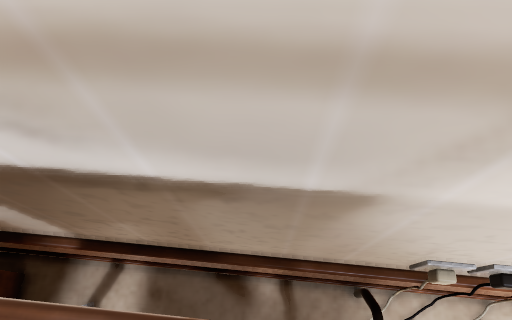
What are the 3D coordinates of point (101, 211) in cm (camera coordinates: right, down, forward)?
(-22.4, 7.5, 49.8)

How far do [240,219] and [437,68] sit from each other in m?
0.344

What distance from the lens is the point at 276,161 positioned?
0.271 metres

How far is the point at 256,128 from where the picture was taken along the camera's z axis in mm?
224

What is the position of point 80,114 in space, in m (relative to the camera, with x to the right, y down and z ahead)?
(-0.118, -0.030, 0.230)

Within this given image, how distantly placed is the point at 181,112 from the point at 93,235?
0.610 meters

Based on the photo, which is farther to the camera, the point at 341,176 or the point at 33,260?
the point at 33,260

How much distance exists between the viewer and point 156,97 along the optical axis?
20.1 centimetres

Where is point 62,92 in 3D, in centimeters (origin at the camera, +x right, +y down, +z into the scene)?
(-11.6, -4.1, 20.6)

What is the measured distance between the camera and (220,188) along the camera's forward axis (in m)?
0.347

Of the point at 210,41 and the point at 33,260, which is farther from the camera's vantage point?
the point at 33,260

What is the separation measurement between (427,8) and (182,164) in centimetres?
22.0

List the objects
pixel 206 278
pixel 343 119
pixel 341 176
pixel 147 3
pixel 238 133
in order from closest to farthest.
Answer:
pixel 147 3 < pixel 343 119 < pixel 238 133 < pixel 341 176 < pixel 206 278

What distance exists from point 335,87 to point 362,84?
0.043ft

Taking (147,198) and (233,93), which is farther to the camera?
(147,198)

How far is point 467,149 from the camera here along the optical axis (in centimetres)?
22.3

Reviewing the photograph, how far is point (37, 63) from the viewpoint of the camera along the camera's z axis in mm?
182

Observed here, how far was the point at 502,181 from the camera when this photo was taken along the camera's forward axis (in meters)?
0.264

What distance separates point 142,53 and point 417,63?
12.8 cm

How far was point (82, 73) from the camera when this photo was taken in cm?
18.6

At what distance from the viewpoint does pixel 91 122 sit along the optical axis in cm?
23.9

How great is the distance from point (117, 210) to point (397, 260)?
0.498 meters

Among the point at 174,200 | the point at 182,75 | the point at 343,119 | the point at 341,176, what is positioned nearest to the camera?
the point at 182,75
